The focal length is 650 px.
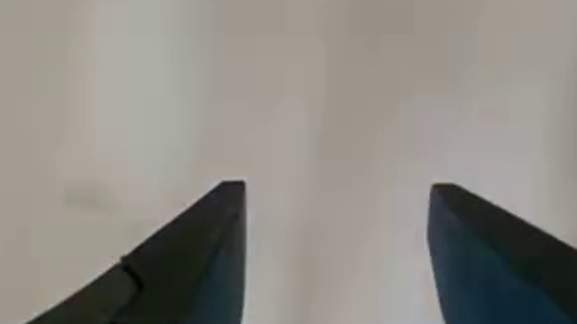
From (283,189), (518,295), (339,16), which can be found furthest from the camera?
(283,189)

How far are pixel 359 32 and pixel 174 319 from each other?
0.629ft

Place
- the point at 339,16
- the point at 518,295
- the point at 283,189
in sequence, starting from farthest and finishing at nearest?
the point at 283,189 → the point at 339,16 → the point at 518,295

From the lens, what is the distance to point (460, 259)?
9.3 cm

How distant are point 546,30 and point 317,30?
0.084 meters

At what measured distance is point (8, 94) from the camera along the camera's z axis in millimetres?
261

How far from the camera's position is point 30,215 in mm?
280

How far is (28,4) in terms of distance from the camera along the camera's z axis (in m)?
0.248

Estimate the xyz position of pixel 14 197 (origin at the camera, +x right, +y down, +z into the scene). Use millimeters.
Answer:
(-117, 15, 277)

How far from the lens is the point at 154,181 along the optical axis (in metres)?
0.269

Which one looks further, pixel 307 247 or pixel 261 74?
pixel 307 247

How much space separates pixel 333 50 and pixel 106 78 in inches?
3.57

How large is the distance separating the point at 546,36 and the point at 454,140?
51 mm

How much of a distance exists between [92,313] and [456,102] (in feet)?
0.670

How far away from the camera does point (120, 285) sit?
0.232 feet

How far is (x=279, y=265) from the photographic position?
0.277 metres

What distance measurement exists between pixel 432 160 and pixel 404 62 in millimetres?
41

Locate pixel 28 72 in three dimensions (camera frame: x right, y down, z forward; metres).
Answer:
(-0.105, -0.036, 0.257)

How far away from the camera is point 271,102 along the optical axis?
9.97 inches

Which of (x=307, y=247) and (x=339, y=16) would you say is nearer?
(x=339, y=16)

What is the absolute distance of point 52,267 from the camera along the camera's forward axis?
28.7 centimetres

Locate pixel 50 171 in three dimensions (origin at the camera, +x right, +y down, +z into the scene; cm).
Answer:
(-10.0, 0.4, 27.2)
